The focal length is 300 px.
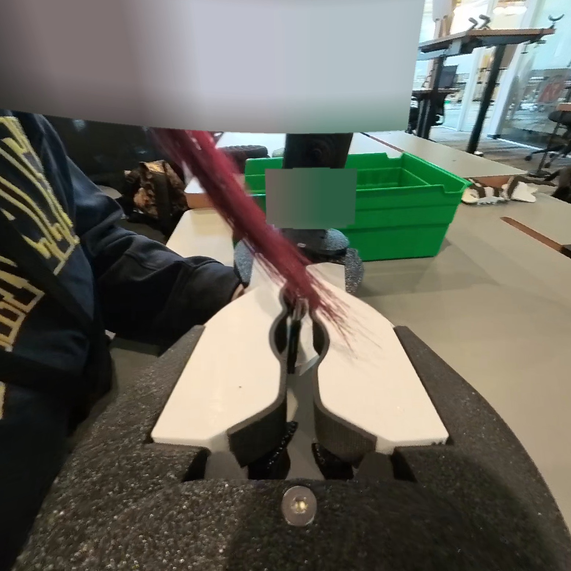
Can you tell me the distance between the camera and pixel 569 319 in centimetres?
29.1

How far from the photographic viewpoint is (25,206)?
18.9 cm

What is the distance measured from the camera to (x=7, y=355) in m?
0.146

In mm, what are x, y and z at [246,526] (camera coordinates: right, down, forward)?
(-6, 38, 44)

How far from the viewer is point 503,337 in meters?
0.276

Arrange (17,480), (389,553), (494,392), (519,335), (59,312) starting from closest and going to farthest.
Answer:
1. (389,553)
2. (17,480)
3. (59,312)
4. (494,392)
5. (519,335)

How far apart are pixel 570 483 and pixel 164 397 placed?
0.817ft

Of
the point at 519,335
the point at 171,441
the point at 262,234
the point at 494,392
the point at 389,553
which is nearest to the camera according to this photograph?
the point at 389,553

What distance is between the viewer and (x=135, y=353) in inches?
11.38

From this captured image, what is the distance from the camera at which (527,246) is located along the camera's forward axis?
1.400 ft

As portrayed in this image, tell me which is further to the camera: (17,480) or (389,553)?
(17,480)

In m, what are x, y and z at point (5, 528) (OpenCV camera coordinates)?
(-0.117, 0.103, 0.124)

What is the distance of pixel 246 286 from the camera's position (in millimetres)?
179

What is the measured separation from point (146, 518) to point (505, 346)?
32.0cm

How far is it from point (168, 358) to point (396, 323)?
0.267m

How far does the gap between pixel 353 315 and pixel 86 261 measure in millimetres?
236

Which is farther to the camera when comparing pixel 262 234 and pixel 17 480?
pixel 17 480

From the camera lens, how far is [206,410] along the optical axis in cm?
6.8

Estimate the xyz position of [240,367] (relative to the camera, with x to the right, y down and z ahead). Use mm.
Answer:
(-12, 22, 79)

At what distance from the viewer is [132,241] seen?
1.016 ft

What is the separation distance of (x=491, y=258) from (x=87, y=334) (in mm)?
476

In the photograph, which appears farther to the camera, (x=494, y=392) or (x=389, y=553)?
(x=494, y=392)

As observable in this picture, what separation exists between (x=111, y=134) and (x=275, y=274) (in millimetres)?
1397
